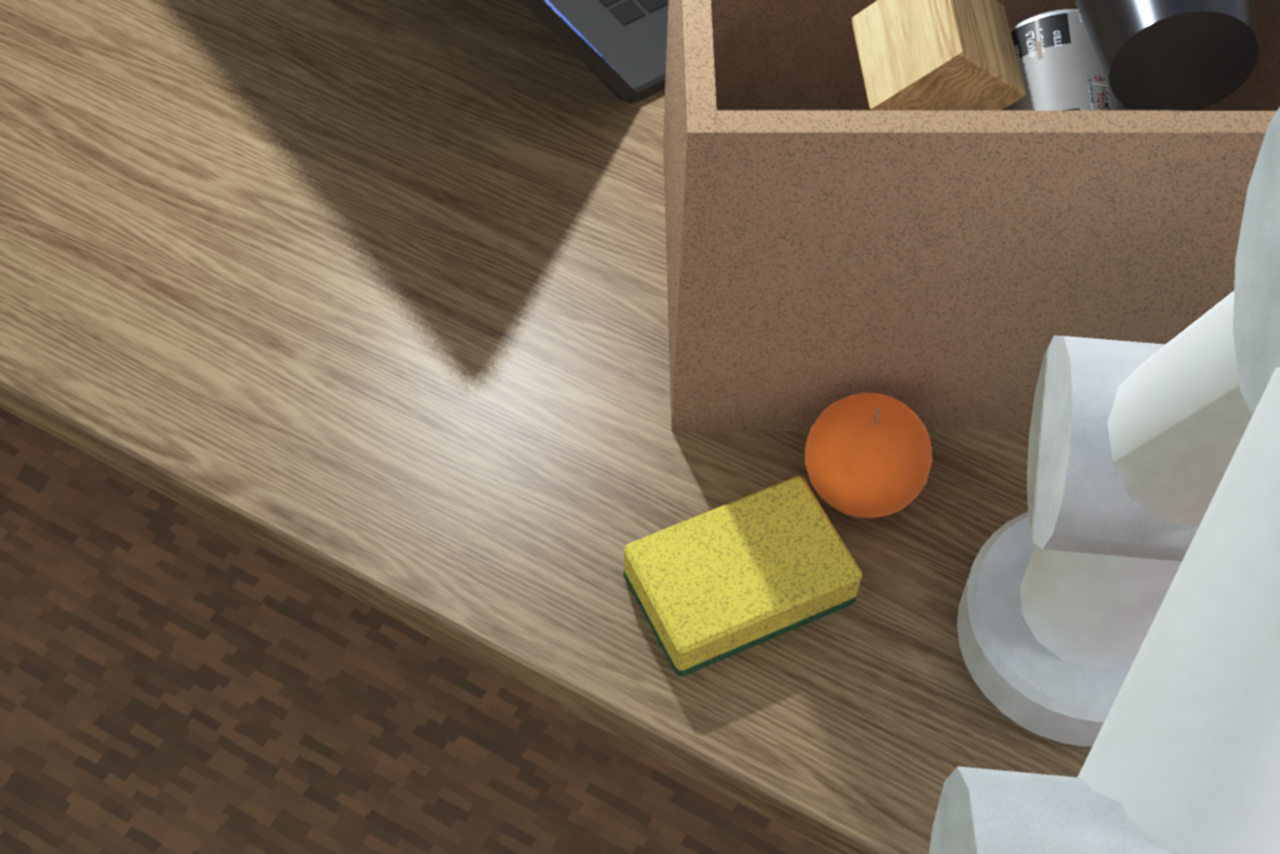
Do you think the spot at pixel (x=1227, y=65) or the spot at pixel (x=519, y=248) is closer to the camera? Reply in plain English.
=> Between the spot at pixel (x=1227, y=65) and the spot at pixel (x=519, y=248), the one more in the foreground is the spot at pixel (x=1227, y=65).
Where along the depth axis is the sponge at pixel (x=740, y=575), counting from the camera? Report lengths in centimetres. Reply in plain English.
=> The camera depth at the sponge at pixel (x=740, y=575) is 82.1 cm.
dist the sponge at pixel (x=740, y=575) to the cube at pixel (x=937, y=55)? Report lengths in centimetres. Reply in plain English.
=> The distance from the sponge at pixel (x=740, y=575) to the cube at pixel (x=937, y=55) is 25.6 cm.
Which object, the spot at pixel (x=1178, y=619) or the spot at pixel (x=805, y=534), has more distance to the camera? Reply in plain English.
=> Comparing the spot at pixel (x=805, y=534) and the spot at pixel (x=1178, y=619), the more distant object is the spot at pixel (x=805, y=534).
Checking: how far is the cube at pixel (x=937, y=55) from my camera right now? Report lengths in centimetres. Reply in plain English.
=> Along the camera's viewing axis, the cube at pixel (x=937, y=55) is 80.2 cm out.
Let me know whether the spot at pixel (x=753, y=524) is farther from the camera than 200 cm. Answer yes or no.
=> No.
How far away does the spot at pixel (x=978, y=506) sit from the point where this was shot? Report lengths in centimetres. Reply in plain English.
=> By my estimate, the spot at pixel (x=978, y=506) is 87.7 cm from the camera.
